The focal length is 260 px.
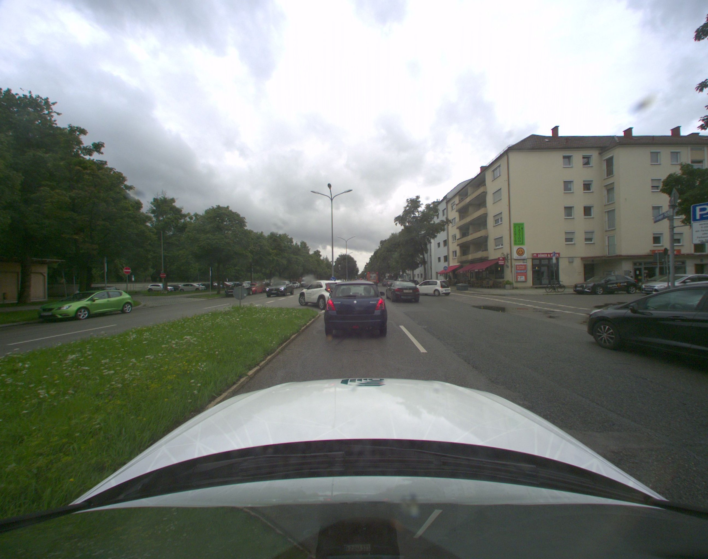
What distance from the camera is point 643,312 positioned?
507cm

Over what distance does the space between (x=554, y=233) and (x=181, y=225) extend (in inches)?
1877

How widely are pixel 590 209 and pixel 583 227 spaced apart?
10.5 feet

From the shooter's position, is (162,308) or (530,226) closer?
(162,308)

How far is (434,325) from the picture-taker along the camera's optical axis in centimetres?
853

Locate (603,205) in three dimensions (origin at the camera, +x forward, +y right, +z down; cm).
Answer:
(2829, 2609, -769)

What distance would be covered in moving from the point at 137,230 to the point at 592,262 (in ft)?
138

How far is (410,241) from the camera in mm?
32955

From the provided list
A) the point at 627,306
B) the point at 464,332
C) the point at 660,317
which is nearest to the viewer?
the point at 660,317

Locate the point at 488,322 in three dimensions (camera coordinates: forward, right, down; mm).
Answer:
(9176, 4487, 1533)

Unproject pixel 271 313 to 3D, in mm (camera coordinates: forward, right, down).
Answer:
(9690, -3208, 1286)

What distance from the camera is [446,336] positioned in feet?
22.5

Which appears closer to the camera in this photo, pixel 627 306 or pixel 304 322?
pixel 627 306

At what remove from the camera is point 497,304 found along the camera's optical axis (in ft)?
51.3

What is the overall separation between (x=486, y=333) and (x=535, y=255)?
85.0ft

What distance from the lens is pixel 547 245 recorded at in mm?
28167

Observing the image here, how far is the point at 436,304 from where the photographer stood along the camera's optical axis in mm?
16259

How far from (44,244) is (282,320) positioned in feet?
86.3

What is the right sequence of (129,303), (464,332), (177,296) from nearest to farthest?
(464,332)
(129,303)
(177,296)

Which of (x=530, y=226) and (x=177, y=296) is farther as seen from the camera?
(x=177, y=296)

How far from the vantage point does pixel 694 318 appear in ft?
14.0

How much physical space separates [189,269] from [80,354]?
76.2 meters

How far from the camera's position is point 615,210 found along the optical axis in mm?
27526
